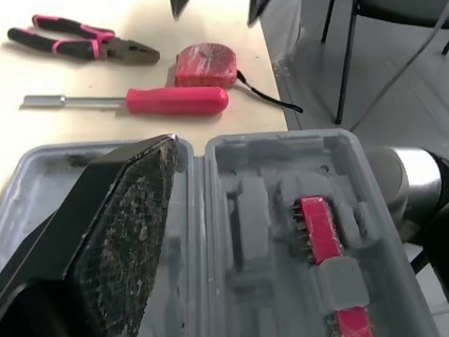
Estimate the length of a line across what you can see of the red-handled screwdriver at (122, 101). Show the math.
Real size ≈ 17.2 cm
Endpoints: (23, 101), (228, 101)
Size in pixels = 228 - 23 = 205 px
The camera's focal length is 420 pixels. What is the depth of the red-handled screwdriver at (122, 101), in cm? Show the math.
Depth = focal length * real size / size in pixels = 420 * 17.2 / 205 = 35.2 cm
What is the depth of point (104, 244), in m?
0.063
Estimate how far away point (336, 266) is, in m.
0.243
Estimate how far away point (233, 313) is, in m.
0.224
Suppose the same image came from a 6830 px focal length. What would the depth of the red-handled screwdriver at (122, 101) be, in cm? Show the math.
Depth = focal length * real size / size in pixels = 6830 * 17.2 / 205 = 573.1 cm
